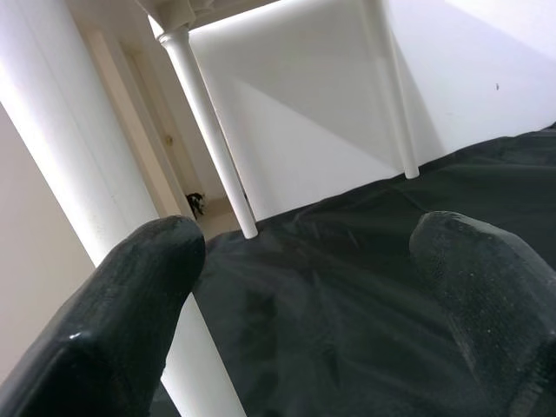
In this image, the depth of point <385, 153> is roughly 683 mm.
Ranking point <102, 169> and point <407, 349> by depth, the farther comes out as point <407, 349>.
Seen from the camera, of point <433, 229> and point <40, 104> the further one is point <40, 104>.
The distance of point <407, 349> from point <436, 276> is about 226 mm.
